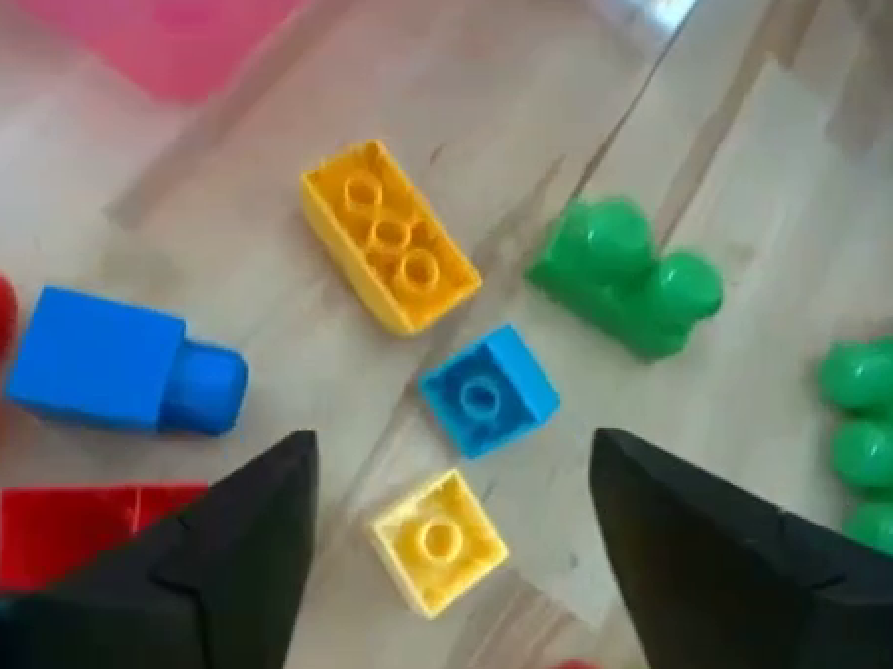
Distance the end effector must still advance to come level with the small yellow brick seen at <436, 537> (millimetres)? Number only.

68

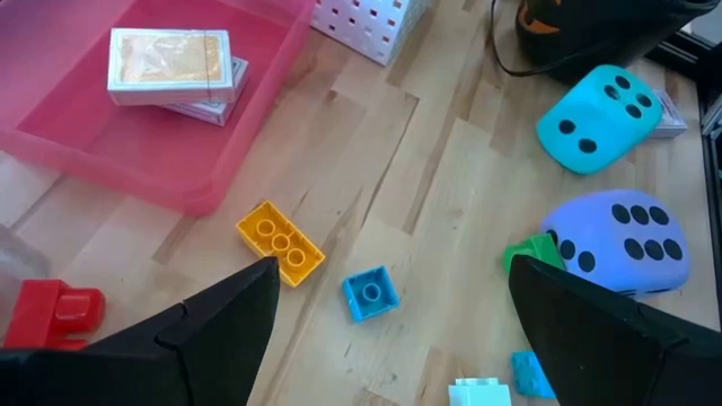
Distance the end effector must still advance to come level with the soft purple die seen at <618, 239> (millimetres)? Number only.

151

